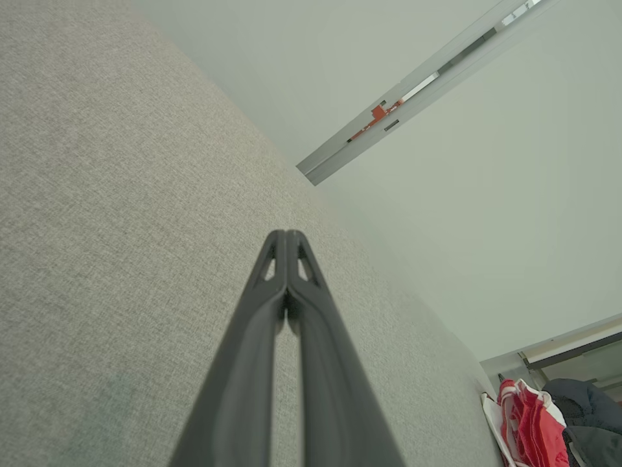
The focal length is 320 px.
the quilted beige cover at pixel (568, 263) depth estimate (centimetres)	not in this picture
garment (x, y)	(532, 425)
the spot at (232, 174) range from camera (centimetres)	30
